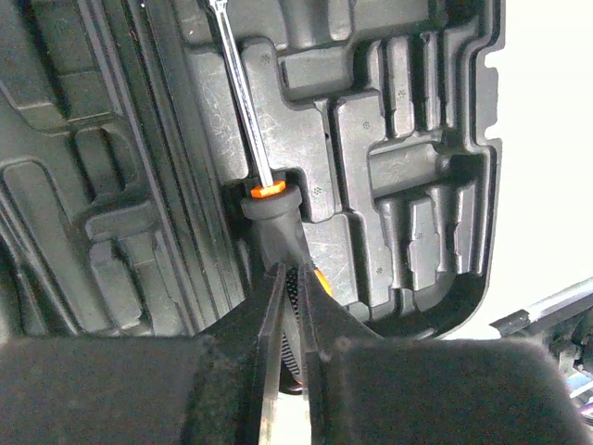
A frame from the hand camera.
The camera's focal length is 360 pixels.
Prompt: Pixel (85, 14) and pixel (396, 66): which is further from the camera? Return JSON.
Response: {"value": "pixel (396, 66)"}

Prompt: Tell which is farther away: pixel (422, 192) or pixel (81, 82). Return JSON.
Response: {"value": "pixel (422, 192)"}

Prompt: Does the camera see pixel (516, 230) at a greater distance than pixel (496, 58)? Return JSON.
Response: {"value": true}

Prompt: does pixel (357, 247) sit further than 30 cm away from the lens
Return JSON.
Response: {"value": false}

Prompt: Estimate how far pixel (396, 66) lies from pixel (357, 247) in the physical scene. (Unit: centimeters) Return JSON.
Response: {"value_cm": 8.5}

